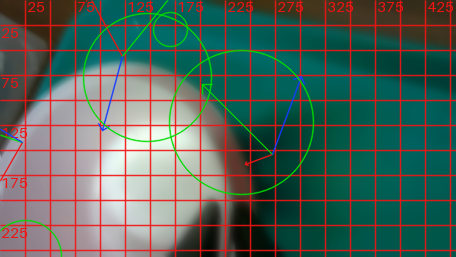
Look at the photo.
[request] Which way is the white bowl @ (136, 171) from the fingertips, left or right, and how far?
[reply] 5.3cm left
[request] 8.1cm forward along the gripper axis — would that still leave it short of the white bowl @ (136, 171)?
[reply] No
